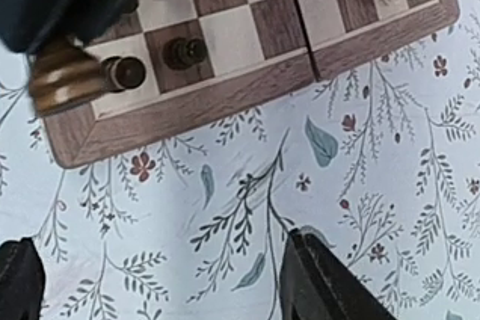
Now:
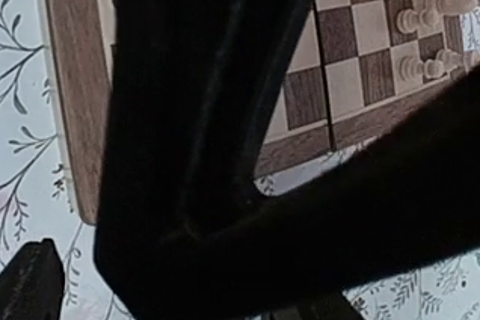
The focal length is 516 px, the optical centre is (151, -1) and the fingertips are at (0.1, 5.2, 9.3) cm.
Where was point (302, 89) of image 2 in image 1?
[274, 18]
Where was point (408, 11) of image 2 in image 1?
out of view
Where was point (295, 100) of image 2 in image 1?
[267, 29]
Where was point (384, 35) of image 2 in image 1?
out of view
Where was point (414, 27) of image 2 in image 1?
out of view
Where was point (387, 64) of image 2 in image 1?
out of view
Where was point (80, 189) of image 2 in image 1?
[57, 138]
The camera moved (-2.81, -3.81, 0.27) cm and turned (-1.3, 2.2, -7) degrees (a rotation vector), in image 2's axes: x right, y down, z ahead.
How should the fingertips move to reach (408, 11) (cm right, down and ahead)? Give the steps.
In image 1: out of view, so can't triangulate
Depth by eye: about 29.8 cm
Right of the camera: about 16.2 cm
Down from the camera: about 0.7 cm
From the fingertips = (right, down, depth) - fingertips = (16.2, 0.7, 29.8) - (0.1, 5.2, 9.3) = (16.1, -4.5, 20.5) cm
Would the fingertips close on that exact spot? no
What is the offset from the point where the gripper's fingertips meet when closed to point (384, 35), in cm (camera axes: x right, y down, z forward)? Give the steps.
In image 1: out of view, so can't triangulate
Depth by eye: about 29.6 cm
Right of the camera: about 14.4 cm
Down from the camera: about 2.2 cm
From the fingertips = (right, down, depth) - fingertips = (14.4, 2.2, 29.6) - (0.1, 5.2, 9.3) = (14.3, -3.0, 20.3) cm
Would the fingertips close on that exact spot? no
